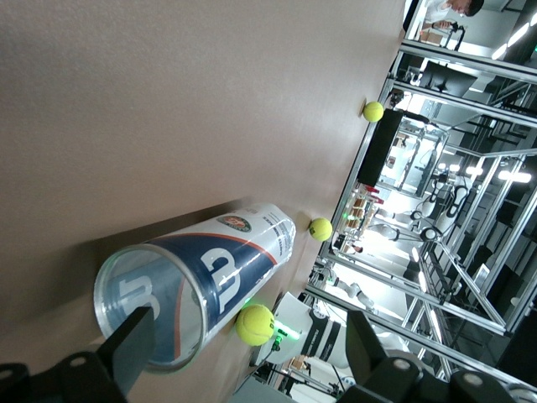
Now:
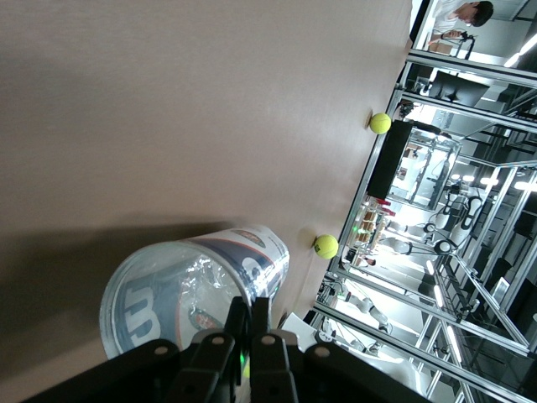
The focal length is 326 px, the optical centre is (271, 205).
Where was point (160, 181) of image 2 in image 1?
[196, 159]
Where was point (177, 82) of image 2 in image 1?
[215, 72]
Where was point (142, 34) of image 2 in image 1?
[194, 31]
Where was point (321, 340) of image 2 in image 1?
[316, 317]
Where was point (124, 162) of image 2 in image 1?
[173, 140]
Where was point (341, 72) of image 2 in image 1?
[341, 62]
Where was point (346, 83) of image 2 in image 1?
[345, 72]
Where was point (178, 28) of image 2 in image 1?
[219, 25]
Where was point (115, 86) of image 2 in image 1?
[172, 76]
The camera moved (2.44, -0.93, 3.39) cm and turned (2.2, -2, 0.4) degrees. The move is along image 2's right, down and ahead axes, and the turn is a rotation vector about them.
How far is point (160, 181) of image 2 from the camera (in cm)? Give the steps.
Match in image 1: (196, 159)
Lens distortion: small
Corrected for the turn = (196, 159) rotated by (-2.2, 2, -0.4) degrees = (208, 172)
Shift in x = 208 - 160 = 48 px
Pixels from centre = 208 - 271 = -63 px
Depth = (focal length * move right - pixels from centre * move ahead) / shift = (326 * 2.44 - (-63) * 3.39) / 48 = (795.44 - (-213.57)) / 48 = 1009.01 / 48 = 21.0 cm
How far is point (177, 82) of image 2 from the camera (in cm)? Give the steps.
Match in image 1: (215, 72)
Lens distortion: small
Corrected for the turn = (215, 72) rotated by (-2.2, 2, -0.4) degrees = (227, 87)
Shift in x = 227 - 177 = 50 px
Pixels from centre = 227 - 271 = -44 px
Depth = (focal length * move right - pixels from centre * move ahead) / shift = (326 * 2.44 - (-44) * 3.39) / 50 = (795.44 - (-149.16)) / 50 = 944.6 / 50 = 18.9 cm
